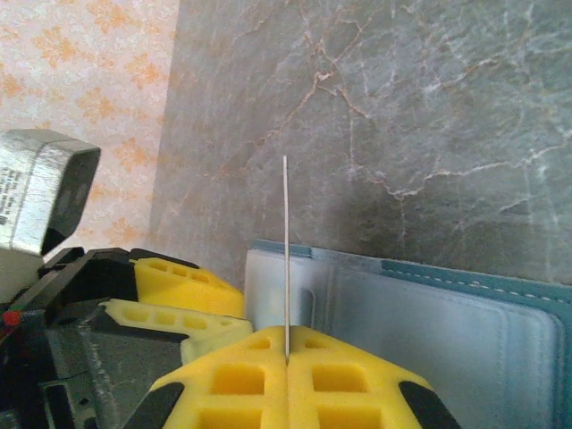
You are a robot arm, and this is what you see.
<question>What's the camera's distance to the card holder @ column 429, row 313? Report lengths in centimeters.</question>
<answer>9.5</answer>
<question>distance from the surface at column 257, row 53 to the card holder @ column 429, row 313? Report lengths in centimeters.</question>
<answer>19.0</answer>
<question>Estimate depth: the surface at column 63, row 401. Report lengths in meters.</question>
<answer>0.131</answer>
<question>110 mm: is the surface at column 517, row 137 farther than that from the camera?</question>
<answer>Nope.</answer>
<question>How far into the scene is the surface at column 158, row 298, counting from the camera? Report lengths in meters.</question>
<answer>0.185</answer>
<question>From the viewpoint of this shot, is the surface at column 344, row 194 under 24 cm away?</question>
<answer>Yep.</answer>
